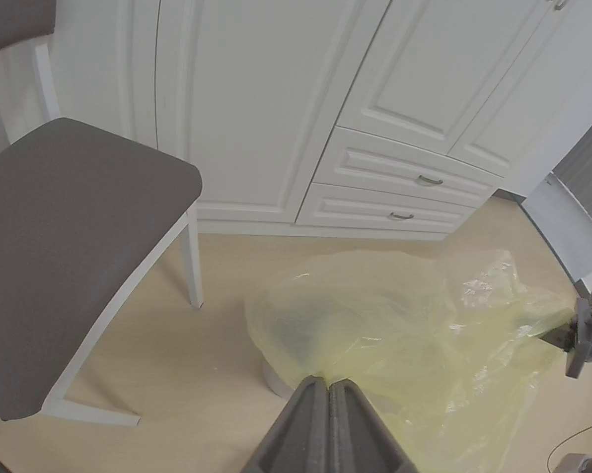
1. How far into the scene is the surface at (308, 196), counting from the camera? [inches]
30.0
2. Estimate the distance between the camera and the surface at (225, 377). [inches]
22.6
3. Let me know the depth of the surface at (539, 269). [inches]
52.6
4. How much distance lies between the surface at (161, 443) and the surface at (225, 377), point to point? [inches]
8.6
